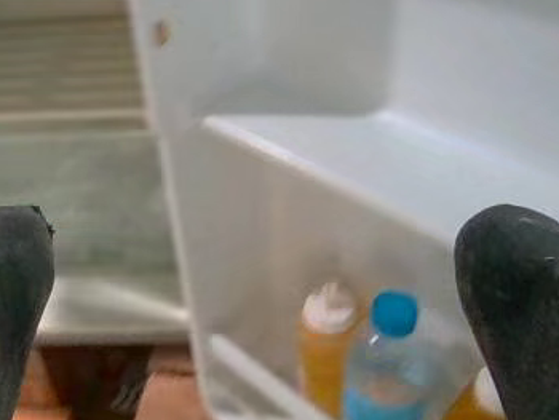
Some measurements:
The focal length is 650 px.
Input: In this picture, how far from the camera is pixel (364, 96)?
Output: I'd say 38.6 cm.
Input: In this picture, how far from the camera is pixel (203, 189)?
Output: I'd say 44.5 cm.
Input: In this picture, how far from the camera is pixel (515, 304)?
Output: I'd say 8.8 cm.
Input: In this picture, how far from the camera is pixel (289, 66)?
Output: I'd say 40.2 cm.
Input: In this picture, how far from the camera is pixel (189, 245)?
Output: I'd say 47.3 cm.
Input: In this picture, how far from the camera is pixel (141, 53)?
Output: I'd say 38.0 cm.
